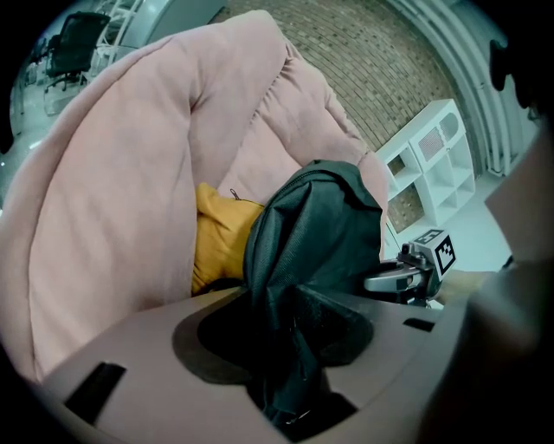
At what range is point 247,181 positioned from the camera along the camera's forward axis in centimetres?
21.7

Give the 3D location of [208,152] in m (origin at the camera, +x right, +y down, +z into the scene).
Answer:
(-0.078, -0.082, 0.134)

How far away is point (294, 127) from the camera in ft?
0.754

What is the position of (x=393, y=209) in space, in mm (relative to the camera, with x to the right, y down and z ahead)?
(1309, -131, 1148)

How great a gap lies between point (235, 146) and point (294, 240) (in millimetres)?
167

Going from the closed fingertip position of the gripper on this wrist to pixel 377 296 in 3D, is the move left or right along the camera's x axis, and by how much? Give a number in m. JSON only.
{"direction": "right", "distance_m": 0.156}

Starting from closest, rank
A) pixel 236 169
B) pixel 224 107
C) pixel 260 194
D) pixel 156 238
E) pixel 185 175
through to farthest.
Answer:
pixel 156 238 < pixel 185 175 < pixel 224 107 < pixel 236 169 < pixel 260 194

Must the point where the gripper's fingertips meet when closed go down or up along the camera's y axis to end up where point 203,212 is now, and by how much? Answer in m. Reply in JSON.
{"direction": "up", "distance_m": 0.063}

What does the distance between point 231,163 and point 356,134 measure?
349 mm

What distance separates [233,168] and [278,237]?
0.514 feet

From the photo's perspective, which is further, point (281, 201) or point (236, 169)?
point (236, 169)

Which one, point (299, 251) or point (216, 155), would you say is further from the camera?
point (216, 155)

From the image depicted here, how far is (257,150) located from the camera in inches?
8.54

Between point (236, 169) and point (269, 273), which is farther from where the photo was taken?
point (236, 169)

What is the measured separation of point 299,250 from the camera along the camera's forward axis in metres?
0.100

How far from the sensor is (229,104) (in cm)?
12.5

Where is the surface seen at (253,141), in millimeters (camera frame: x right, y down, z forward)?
(-38, -140, 209)

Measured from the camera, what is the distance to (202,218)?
0.446 feet

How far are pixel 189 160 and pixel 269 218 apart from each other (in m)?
0.095

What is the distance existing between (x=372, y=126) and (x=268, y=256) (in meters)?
1.382

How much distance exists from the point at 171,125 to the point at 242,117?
113mm

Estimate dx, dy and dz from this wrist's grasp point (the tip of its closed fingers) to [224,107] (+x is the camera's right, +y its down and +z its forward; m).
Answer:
(-0.068, -0.190, 0.011)

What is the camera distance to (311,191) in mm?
104

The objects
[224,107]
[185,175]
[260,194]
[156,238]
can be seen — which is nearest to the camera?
[156,238]

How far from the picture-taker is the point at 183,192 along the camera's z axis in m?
0.099

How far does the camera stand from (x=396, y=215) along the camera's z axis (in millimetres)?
1169

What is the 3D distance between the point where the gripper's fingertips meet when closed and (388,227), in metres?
0.837
